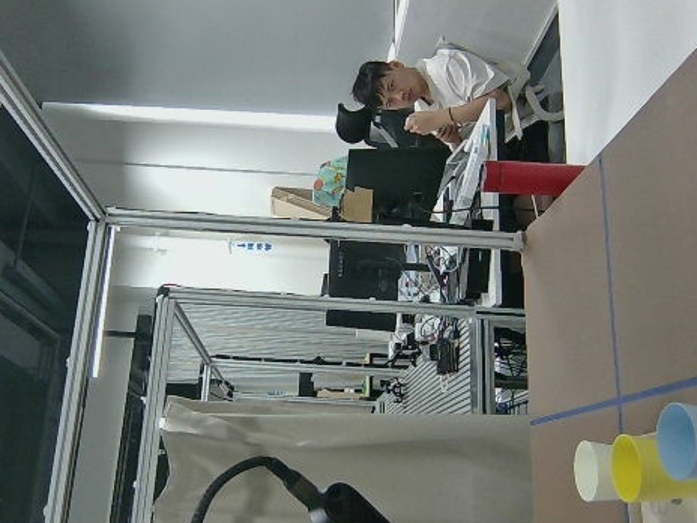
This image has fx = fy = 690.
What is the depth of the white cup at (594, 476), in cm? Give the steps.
Physical span ≈ 7.2 cm
Endpoints: (590, 442), (598, 501)
Span in the image = √((598 − 590)² + (501 − 442)²) = 60 px
Depth = focal length × physical span / span in the image = 690 × 7.2 / 60 = 82.8 cm
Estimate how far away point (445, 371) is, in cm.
226.3
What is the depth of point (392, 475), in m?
1.940
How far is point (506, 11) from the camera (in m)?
3.583
